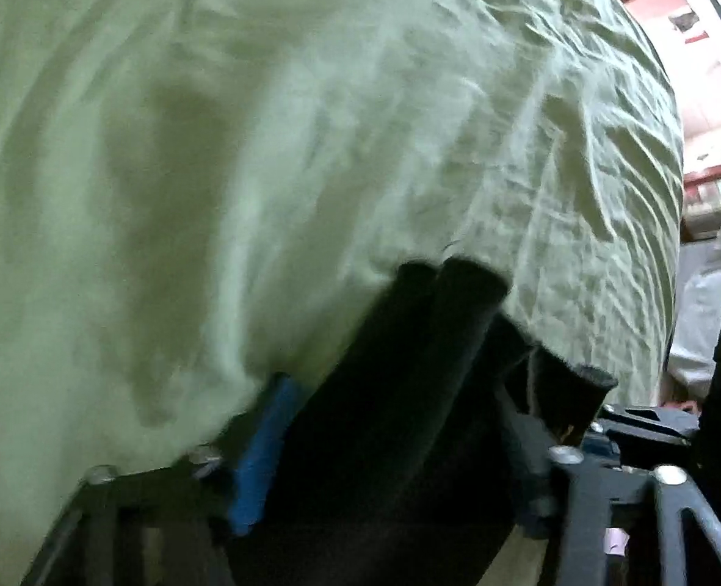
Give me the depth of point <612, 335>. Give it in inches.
7.9 in.
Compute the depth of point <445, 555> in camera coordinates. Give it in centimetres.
10.5 cm.
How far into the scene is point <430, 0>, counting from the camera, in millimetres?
151 mm.
